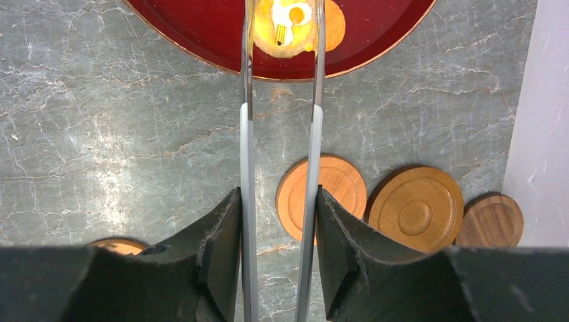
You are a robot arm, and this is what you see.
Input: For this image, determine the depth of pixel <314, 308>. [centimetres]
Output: around 30.9 cm
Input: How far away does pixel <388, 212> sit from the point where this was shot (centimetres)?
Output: around 29.2 cm
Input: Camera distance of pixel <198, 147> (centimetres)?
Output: around 25.2 cm
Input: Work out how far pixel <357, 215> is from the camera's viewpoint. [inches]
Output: around 11.3 in
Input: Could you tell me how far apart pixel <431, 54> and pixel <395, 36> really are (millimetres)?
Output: around 56 mm
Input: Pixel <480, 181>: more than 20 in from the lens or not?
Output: no
